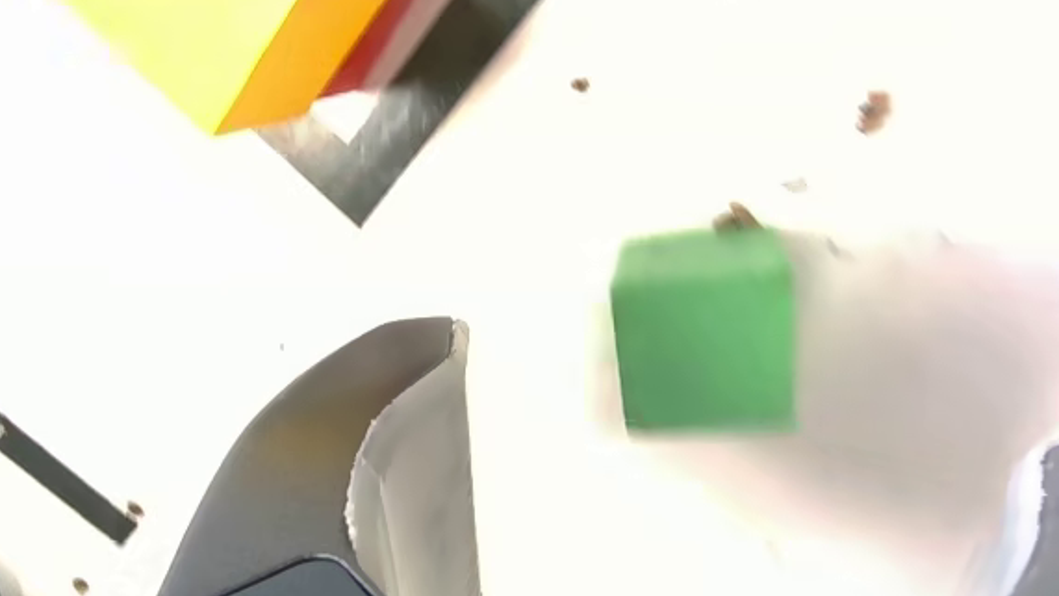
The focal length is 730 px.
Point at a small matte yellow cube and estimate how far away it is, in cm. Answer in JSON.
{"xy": [240, 30], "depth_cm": 12.4}
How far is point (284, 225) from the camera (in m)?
0.226
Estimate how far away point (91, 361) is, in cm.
27.0
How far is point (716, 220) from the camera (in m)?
0.193
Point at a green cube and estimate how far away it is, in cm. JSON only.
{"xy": [701, 299], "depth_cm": 16.3}
